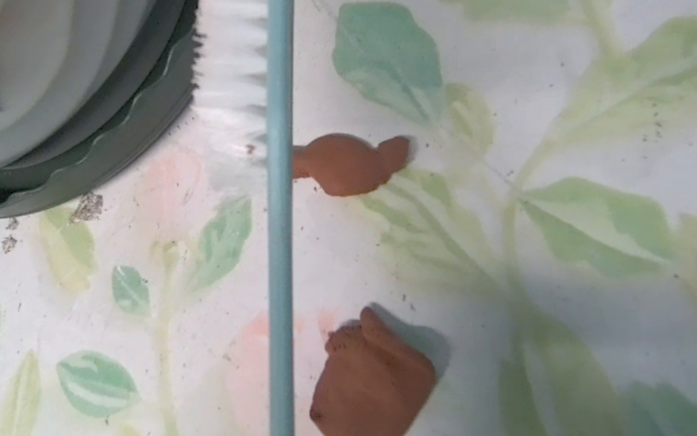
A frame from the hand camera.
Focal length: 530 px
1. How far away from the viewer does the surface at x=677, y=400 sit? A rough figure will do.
14 centimetres.
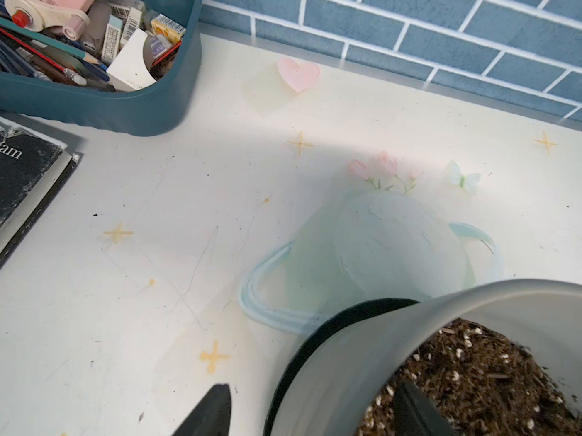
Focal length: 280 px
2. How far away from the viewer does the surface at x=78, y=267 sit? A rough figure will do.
25 centimetres.
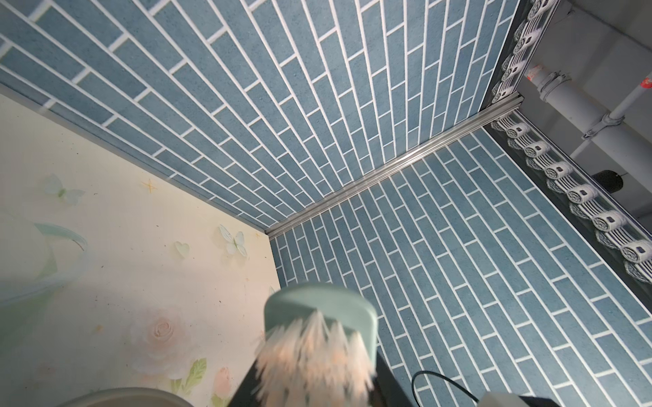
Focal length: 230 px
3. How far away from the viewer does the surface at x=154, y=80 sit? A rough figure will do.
38 centimetres.
